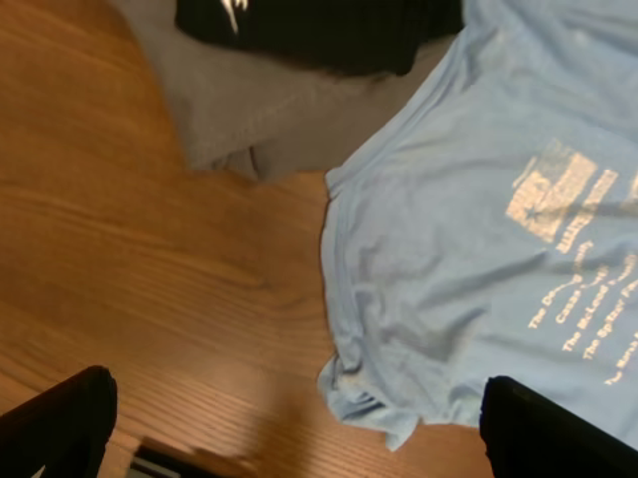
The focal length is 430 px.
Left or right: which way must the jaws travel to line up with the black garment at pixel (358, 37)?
right
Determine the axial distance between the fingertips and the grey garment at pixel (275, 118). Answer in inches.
10.3 in
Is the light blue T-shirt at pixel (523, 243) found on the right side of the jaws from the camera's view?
yes
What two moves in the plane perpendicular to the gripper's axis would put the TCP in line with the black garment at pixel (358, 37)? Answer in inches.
right 1.4 in and up 2.6 in
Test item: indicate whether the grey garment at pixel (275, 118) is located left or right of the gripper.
left
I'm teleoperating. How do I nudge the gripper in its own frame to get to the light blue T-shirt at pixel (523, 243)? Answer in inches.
right 8.2 in, down 4.3 in and forward 11.5 in
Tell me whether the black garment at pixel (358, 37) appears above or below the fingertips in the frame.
above
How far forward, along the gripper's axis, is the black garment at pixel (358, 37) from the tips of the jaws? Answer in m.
0.240 m
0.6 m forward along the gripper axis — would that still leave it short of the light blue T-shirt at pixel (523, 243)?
no
